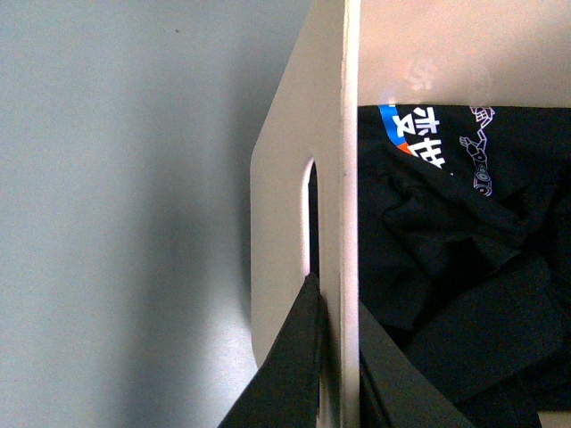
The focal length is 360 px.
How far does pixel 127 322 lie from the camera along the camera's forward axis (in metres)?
0.330

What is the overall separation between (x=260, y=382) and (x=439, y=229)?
0.817 feet

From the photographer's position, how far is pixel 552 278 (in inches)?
10.53

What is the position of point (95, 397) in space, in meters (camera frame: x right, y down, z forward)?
(-0.172, 0.161, 0.318)

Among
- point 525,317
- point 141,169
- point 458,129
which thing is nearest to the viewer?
point 525,317

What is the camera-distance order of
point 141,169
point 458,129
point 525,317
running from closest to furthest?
point 525,317
point 458,129
point 141,169

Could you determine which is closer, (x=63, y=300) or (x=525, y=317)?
(x=525, y=317)

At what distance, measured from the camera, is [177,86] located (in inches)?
14.89

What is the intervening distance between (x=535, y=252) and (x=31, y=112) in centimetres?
46.3

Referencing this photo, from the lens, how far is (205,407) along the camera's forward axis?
334mm

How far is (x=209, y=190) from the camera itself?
36.3 cm

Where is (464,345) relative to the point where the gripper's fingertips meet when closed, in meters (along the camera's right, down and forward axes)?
(0.109, 0.065, 0.132)

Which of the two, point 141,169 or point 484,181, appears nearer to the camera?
point 484,181

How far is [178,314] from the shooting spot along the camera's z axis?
339mm

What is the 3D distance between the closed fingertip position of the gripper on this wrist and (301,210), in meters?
0.034

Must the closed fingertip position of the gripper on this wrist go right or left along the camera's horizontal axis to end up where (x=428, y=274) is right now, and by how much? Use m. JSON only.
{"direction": "right", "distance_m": 0.096}

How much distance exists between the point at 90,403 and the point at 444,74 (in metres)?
0.397

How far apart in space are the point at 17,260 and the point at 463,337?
37.7cm

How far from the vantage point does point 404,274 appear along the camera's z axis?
268 mm

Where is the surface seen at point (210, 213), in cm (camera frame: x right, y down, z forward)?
(-7.6, -0.6, 36.0)

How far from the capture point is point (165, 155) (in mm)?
362

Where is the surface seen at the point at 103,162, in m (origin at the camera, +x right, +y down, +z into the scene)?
(-0.181, -0.056, 0.352)

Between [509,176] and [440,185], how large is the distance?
0.064 meters

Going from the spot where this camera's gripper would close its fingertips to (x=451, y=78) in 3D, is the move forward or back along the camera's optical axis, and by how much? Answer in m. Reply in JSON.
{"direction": "forward", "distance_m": 0.146}

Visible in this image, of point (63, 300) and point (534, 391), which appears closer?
point (534, 391)

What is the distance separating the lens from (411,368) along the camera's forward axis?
66 mm

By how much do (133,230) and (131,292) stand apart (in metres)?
0.059
